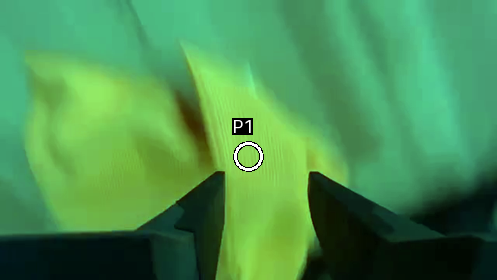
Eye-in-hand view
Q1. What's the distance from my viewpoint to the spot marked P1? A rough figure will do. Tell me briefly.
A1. 15 cm, roughly.

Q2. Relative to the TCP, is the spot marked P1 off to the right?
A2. No

